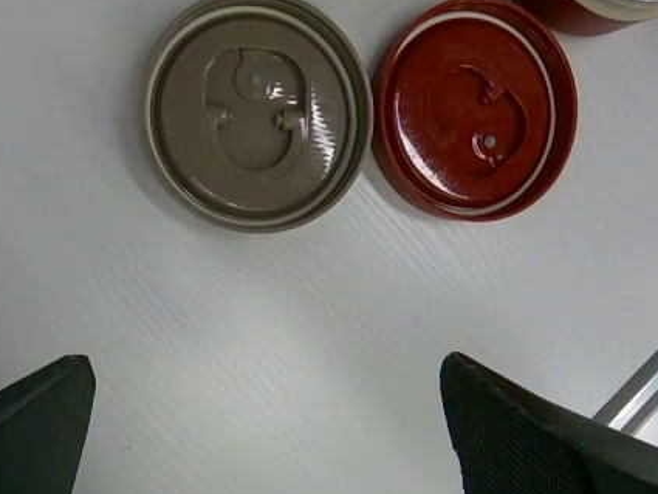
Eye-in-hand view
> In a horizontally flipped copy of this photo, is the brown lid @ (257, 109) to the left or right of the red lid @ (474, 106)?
right
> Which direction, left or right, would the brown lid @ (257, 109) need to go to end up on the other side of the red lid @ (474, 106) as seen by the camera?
right
